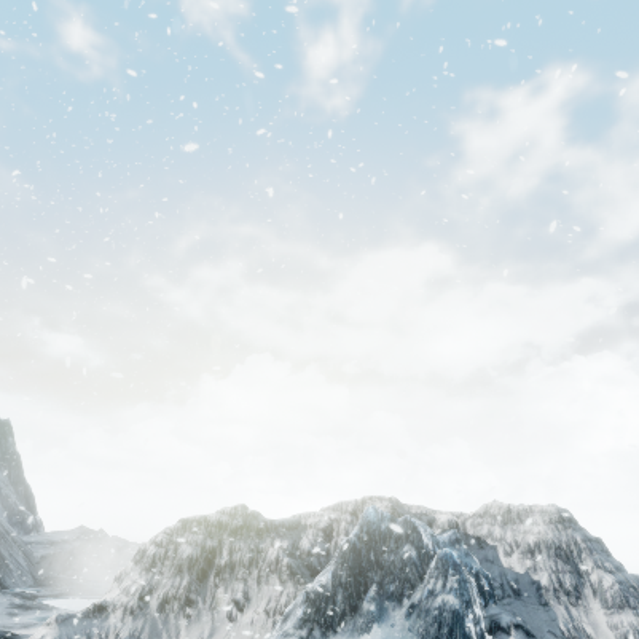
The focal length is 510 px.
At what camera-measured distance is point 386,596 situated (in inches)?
594

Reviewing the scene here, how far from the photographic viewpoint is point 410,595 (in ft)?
49.8

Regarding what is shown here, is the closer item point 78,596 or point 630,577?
point 630,577

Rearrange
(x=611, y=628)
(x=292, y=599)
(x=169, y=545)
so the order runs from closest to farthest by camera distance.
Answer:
(x=611, y=628), (x=292, y=599), (x=169, y=545)

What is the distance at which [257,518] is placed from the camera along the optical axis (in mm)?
20328

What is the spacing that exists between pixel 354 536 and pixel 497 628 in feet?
17.7

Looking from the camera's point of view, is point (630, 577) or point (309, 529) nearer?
point (630, 577)

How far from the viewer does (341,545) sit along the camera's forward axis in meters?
16.9

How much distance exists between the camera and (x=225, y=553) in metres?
18.6

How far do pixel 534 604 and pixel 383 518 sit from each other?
5.62m

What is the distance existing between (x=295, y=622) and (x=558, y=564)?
9.14 m

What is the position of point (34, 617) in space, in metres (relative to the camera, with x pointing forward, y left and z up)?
(20.63, 13.03, -13.71)

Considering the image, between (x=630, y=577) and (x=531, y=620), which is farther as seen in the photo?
(x=630, y=577)

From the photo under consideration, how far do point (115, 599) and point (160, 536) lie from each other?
3.03 metres

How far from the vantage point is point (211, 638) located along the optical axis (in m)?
15.4

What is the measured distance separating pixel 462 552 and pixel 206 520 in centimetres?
1011

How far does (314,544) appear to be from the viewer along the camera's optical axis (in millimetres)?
19801

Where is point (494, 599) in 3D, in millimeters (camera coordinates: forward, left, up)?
(15436, -5587, -9079)

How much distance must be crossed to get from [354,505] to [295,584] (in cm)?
540

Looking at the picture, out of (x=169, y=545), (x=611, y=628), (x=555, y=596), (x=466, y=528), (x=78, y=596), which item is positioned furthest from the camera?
(x=78, y=596)

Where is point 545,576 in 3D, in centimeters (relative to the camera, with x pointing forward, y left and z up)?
(1634, -752, -869)

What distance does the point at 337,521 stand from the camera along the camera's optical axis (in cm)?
2129

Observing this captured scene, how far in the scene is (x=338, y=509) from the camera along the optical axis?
72.5 ft
